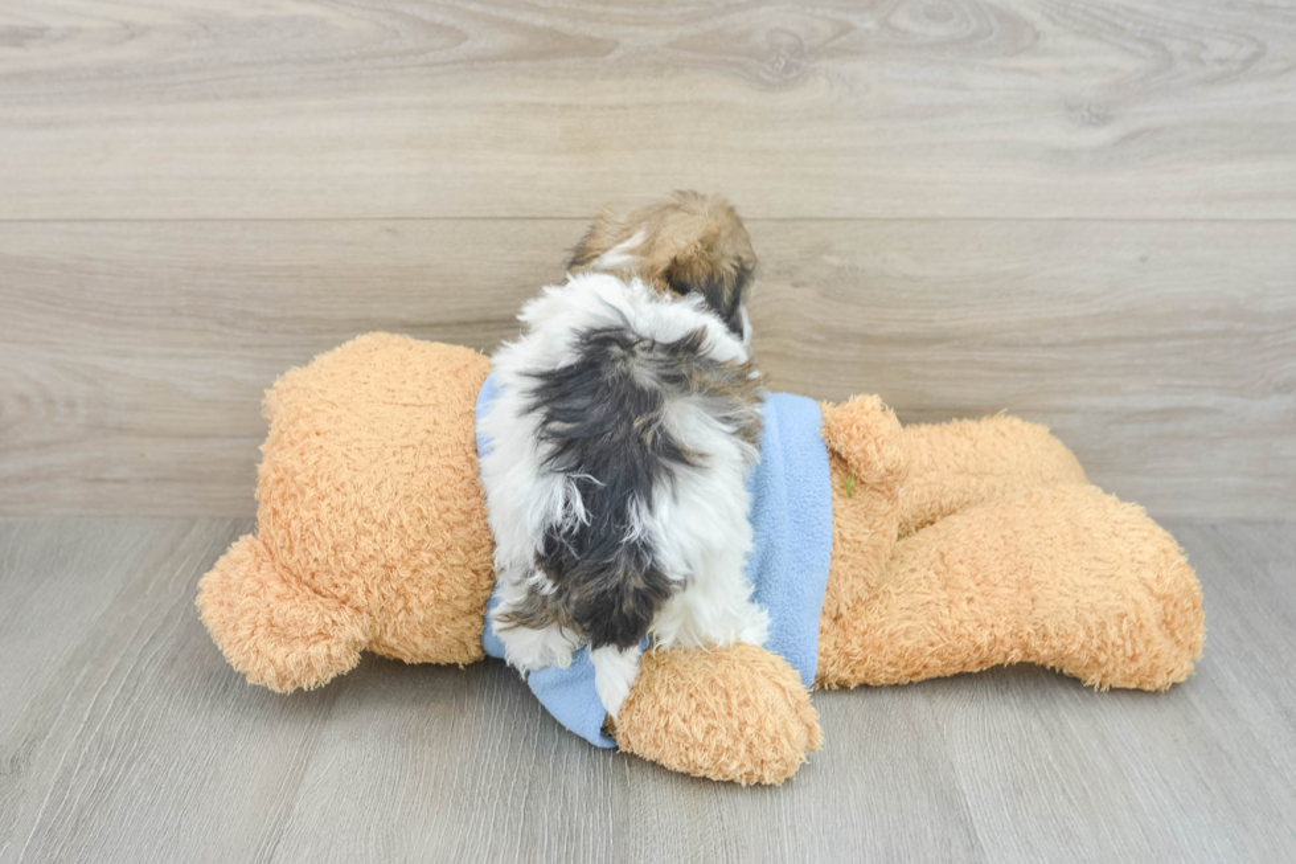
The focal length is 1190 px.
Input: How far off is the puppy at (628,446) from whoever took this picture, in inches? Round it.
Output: About 21 in from the camera.
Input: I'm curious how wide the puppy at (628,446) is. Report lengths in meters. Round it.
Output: It measures about 0.13 m.
